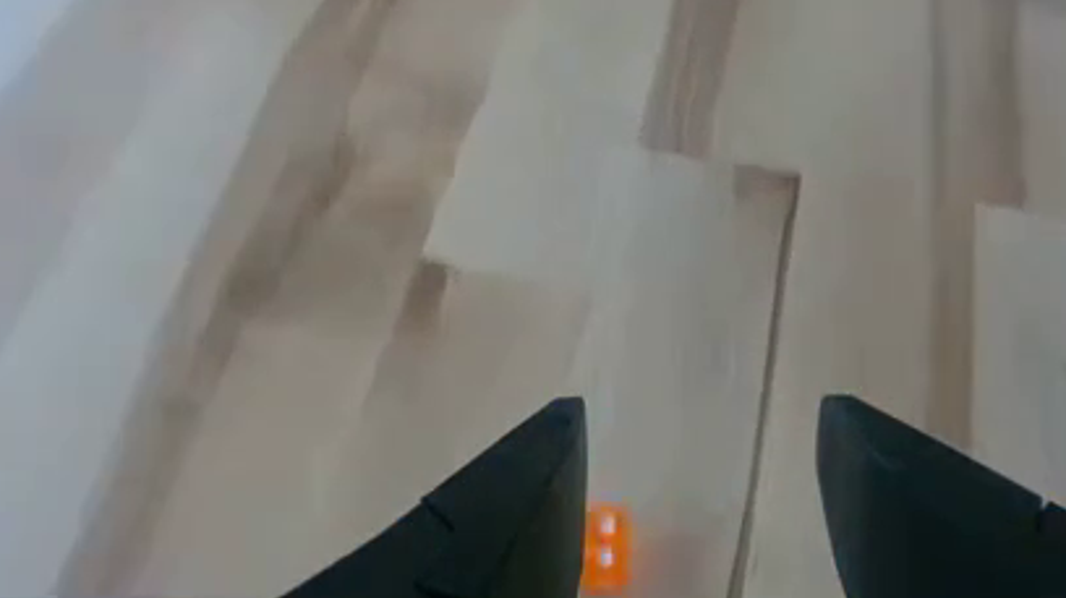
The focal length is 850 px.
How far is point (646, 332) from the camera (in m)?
0.195
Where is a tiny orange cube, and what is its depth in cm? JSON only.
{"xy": [607, 547], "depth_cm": 17.0}
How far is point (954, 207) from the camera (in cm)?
21.2
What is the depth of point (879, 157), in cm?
22.0
